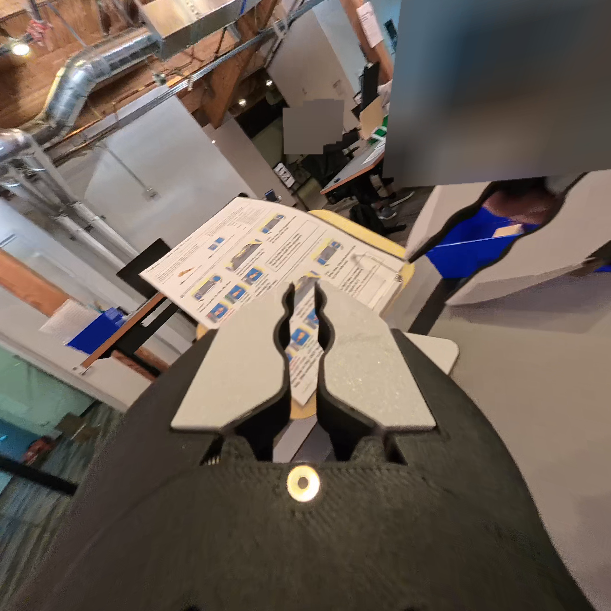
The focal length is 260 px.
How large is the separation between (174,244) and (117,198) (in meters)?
0.92

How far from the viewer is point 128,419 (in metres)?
0.06

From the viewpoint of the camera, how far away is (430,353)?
478mm

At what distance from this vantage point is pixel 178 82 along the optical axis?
12.449ft

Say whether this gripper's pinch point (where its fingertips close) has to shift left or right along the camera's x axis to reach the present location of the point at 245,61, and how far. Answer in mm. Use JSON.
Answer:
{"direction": "left", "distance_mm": 1116}

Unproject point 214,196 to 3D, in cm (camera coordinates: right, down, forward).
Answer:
(-153.6, -182.4, 430.3)

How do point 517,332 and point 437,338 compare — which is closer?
point 517,332

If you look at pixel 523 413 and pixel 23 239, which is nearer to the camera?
pixel 523 413

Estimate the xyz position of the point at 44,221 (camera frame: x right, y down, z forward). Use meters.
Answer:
(-3.310, -1.063, 3.250)

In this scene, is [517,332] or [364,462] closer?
[364,462]

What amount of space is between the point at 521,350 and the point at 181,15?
385.7cm

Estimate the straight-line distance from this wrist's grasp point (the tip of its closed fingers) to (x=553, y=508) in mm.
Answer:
357

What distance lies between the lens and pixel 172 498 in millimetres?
47

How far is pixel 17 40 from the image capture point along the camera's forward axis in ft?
6.26

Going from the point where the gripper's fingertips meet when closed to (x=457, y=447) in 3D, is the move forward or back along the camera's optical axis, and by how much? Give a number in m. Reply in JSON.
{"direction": "back", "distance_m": 0.084}

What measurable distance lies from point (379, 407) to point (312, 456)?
49.6 centimetres

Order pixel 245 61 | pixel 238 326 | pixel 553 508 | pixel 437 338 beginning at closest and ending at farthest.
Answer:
pixel 238 326, pixel 553 508, pixel 437 338, pixel 245 61

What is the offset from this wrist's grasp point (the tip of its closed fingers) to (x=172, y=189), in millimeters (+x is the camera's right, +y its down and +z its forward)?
(-2070, -1792, 3841)

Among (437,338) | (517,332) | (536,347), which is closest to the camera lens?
(536,347)

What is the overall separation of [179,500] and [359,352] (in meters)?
0.06

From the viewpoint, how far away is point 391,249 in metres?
0.45

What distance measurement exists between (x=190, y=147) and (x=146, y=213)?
129.8 centimetres

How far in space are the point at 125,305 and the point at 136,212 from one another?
147.3 centimetres

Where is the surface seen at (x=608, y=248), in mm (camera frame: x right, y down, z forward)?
(127, -24, 107)

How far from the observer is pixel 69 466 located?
389.3 cm

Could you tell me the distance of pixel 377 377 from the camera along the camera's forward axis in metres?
0.07

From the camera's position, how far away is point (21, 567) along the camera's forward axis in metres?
2.56
